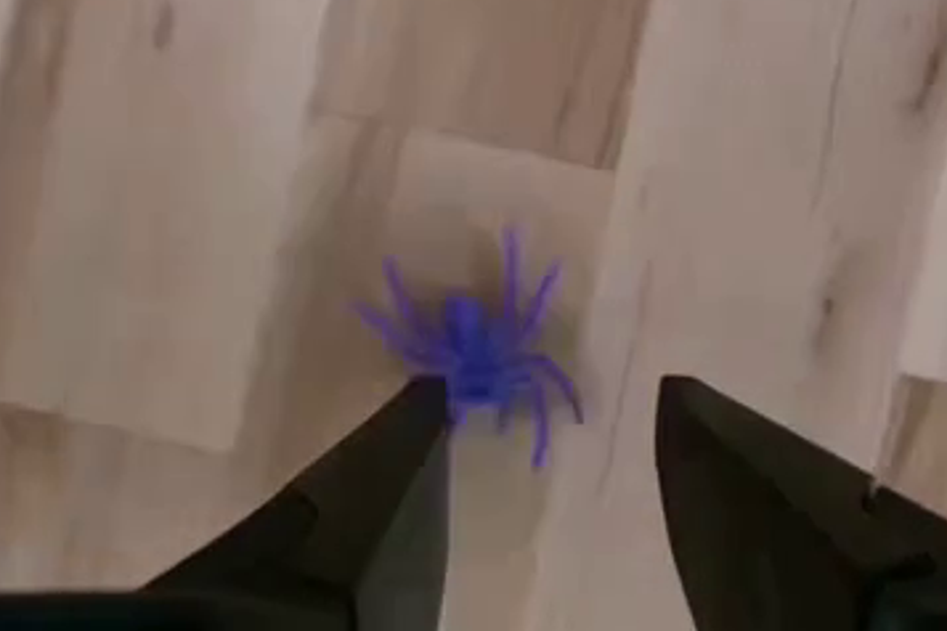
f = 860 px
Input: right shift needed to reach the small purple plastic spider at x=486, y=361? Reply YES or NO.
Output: NO
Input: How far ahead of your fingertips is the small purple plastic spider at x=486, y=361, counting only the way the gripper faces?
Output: around 0.011 metres
